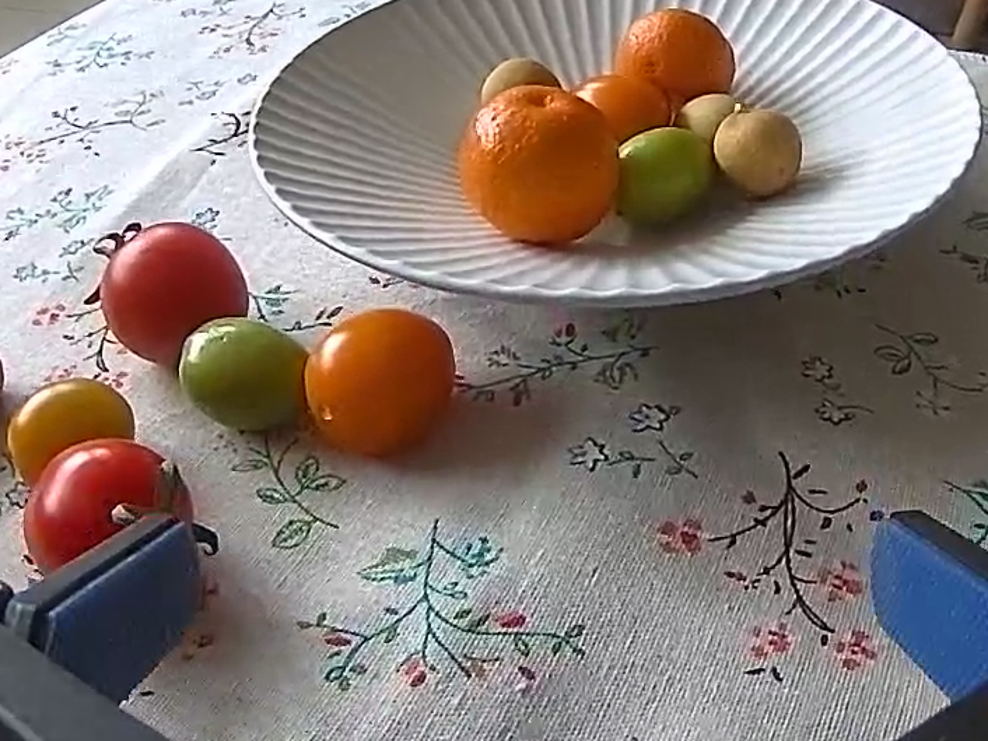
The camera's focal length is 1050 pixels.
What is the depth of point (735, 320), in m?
0.269
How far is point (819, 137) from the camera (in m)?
0.304
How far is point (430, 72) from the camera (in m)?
0.344
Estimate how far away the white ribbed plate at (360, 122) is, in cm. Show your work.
Physical size ≈ 19.9 cm
Edge pixels: (253, 145), (979, 119)
Apparent size = √((979 − 253)² + (145 − 119)²) = 726 px
Distance from the camera = focal length × physical size ÷ apparent size = 1050 × 19.9 ÷ 726 = 28.8 cm
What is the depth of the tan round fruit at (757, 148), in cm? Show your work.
Physical size ≈ 2.4 cm
Edge pixels: (757, 109), (757, 197)
Apparent size = 197 − 109 = 88 px
Distance from the camera = focal length × physical size ÷ apparent size = 1050 × 2.4 ÷ 88 = 28.6 cm
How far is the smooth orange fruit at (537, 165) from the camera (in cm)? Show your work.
Physical size ≈ 4.2 cm
Edge pixels: (458, 165), (617, 165)
Apparent size = 617 − 458 = 159 px
Distance from the camera = focal length × physical size ÷ apparent size = 1050 × 4.2 ÷ 159 = 27.7 cm
